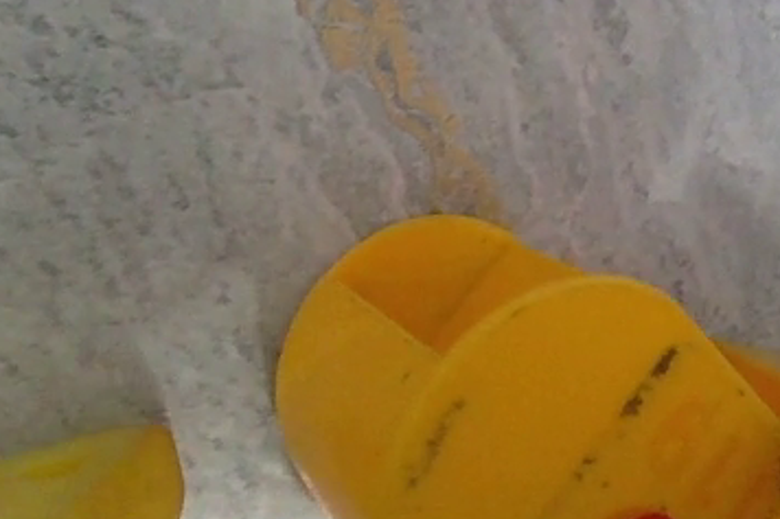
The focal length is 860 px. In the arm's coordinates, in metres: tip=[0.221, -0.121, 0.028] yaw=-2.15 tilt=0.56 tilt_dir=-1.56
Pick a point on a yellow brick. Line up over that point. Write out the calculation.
Yellow brick: pixel (505, 432)
Spot straight below the gripper: (482, 469)
Offset right in the image ≈ -0.007 m, after correcting for the viewing angle (in raw pixels, the point is right of the landing spot)
Offset up in the image ≈ 0.014 m
Image right, in the arm's axes = (cos(yaw), sin(yaw)) = (cos(-2.15), sin(-2.15)) = (-0.547, -0.837)
Image up, in the arm's axes = (-sin(yaw), cos(yaw)) = (0.837, -0.547)
Move = offset right × image right + offset up × image up = -0.007 × (-0.547, -0.837) + 0.014 × (0.837, -0.547) = (0.016, -0.002) m
Target = tip + move = (0.221, -0.121) + (0.016, -0.002) = (0.237, -0.123) m
Length of the move = √(0.016² + (-0.002)²) = 0.016 m
Lined up before the move (within 0.02 m)? 0.016 < 0.02, so yes
